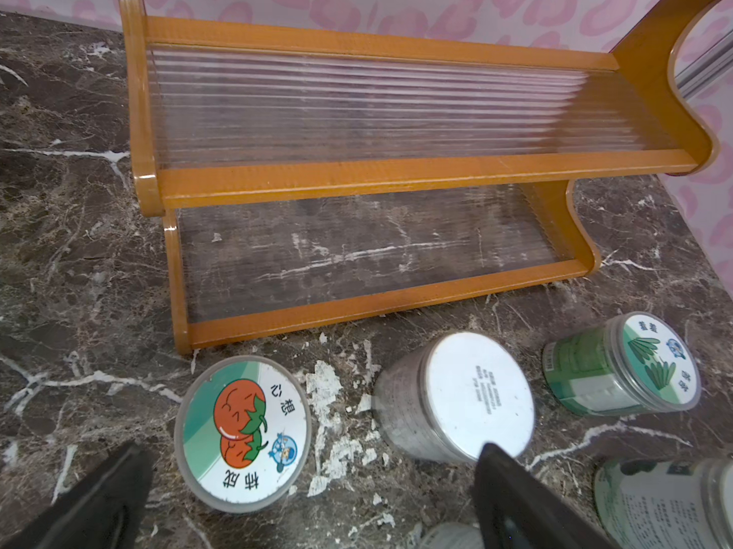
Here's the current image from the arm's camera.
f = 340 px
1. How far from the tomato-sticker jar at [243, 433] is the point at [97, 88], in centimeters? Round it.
41 centimeters.
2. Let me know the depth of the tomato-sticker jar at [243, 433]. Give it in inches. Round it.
8 inches.
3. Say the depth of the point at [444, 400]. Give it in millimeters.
241 millimeters.
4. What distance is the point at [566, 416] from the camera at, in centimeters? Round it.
40 centimeters.
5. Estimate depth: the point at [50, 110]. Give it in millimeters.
313 millimeters.
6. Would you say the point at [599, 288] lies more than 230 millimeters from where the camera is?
Yes.
